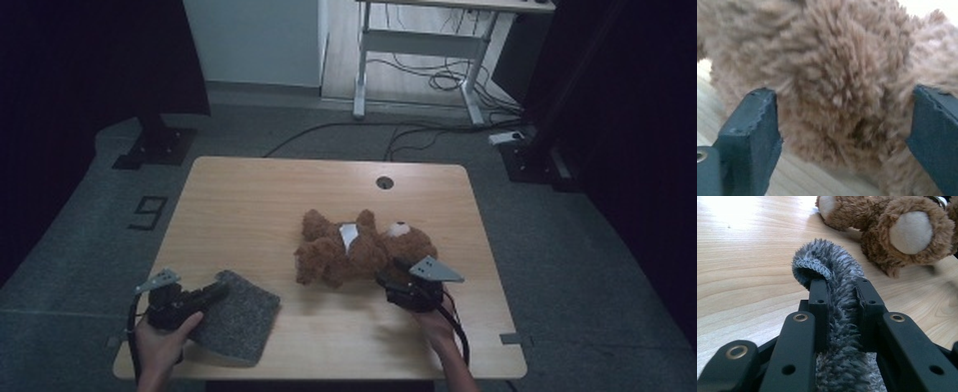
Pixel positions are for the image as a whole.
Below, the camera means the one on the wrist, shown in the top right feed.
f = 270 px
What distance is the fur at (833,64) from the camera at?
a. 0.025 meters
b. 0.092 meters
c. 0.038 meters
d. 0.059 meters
b

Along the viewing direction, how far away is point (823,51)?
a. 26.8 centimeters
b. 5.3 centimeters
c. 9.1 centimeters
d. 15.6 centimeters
c

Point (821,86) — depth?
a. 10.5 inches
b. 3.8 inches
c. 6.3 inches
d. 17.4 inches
b

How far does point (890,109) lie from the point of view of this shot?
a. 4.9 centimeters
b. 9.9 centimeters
b

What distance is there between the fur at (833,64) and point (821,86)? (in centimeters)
0.9 centimeters

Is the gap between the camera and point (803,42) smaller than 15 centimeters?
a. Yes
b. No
a

